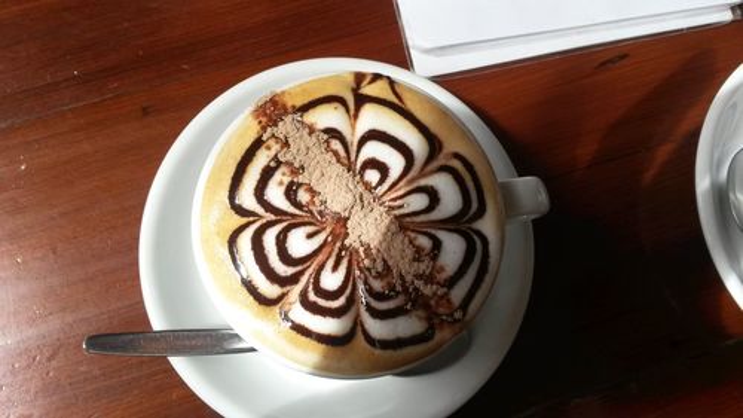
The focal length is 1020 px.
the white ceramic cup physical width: 0.101 m
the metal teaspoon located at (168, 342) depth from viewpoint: 0.358 m
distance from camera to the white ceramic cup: 0.354 m
